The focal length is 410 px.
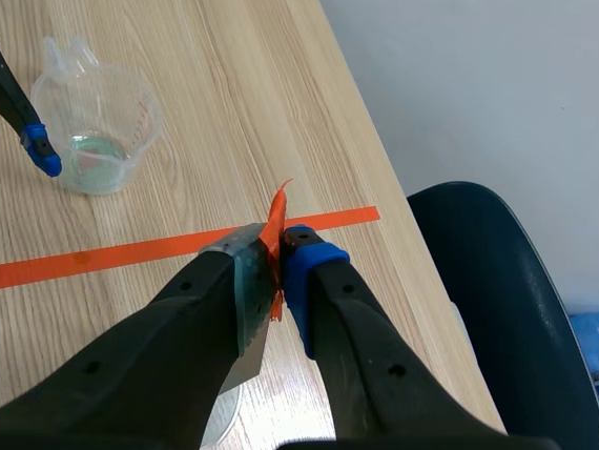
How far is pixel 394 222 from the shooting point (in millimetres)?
558

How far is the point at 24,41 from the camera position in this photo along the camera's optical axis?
42.0cm

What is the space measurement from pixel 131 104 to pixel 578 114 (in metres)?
0.993

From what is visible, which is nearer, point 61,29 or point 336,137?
point 61,29

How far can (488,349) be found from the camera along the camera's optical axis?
1.805ft

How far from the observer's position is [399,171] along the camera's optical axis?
4.111 ft

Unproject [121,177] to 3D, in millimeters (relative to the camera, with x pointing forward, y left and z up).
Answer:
(357, 151, 41)

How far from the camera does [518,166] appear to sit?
3.637 feet

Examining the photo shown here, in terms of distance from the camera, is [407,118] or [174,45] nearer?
[174,45]

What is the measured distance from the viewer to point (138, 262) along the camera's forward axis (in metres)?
0.384

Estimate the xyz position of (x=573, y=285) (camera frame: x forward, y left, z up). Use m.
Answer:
(1.501, -1.043, -0.230)

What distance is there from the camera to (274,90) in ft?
1.808

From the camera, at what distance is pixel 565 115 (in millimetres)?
945

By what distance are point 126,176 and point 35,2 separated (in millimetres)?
243

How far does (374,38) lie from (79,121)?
0.731m

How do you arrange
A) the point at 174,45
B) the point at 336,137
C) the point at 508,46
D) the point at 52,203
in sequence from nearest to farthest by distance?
1. the point at 52,203
2. the point at 174,45
3. the point at 336,137
4. the point at 508,46

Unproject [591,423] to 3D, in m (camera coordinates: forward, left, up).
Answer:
(0.494, -0.370, -0.252)

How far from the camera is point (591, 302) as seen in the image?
61.65 inches

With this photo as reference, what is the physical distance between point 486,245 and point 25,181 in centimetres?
54.2

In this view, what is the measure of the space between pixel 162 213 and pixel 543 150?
39.97 inches

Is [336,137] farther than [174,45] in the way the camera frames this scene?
Yes

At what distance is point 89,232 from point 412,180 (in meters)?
1.055

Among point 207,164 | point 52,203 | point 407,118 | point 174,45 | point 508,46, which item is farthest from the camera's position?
point 407,118
